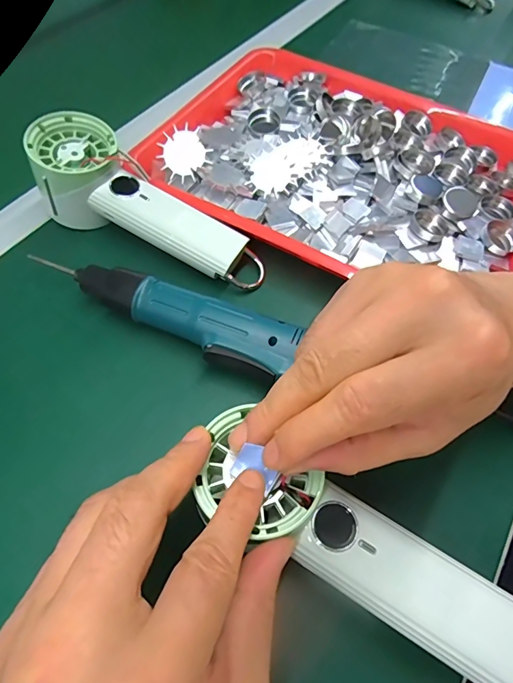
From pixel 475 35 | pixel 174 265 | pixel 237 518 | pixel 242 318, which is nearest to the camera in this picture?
pixel 237 518

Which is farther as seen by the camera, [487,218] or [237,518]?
[487,218]

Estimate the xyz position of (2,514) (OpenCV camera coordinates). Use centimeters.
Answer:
(-14.3, 9.8, 24.2)

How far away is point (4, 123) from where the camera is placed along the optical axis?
6.829ft

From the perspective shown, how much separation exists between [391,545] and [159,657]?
0.124 metres

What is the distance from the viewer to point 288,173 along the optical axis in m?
0.348

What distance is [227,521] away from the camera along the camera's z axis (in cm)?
16.4

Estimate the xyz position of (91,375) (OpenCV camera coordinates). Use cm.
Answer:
(-11.1, 2.3, 28.9)

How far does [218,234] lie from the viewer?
1.055ft

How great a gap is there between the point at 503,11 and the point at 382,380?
2.375 ft

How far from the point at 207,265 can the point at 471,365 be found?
20.7 cm

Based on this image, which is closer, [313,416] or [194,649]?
[194,649]

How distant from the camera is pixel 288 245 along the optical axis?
31.8 centimetres

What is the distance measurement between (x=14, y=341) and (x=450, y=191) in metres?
0.360

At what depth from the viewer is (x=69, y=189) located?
0.313 meters

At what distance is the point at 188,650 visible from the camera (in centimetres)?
12.3

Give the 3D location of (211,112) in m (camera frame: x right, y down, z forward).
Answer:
(-0.046, -0.231, 0.434)

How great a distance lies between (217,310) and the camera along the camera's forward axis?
0.904 ft

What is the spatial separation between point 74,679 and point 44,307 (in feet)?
0.844

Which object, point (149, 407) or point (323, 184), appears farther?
point (323, 184)

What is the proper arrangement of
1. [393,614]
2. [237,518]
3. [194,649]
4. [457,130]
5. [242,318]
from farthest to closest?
[457,130]
[242,318]
[393,614]
[237,518]
[194,649]

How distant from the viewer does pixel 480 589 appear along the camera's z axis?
0.638 feet
